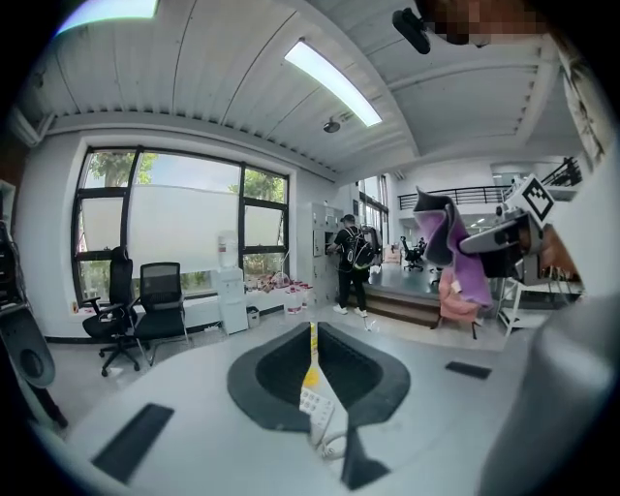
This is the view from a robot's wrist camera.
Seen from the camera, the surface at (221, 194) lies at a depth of 2.1m.
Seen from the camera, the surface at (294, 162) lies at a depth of 2.6m.
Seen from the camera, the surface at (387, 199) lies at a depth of 5.9m.
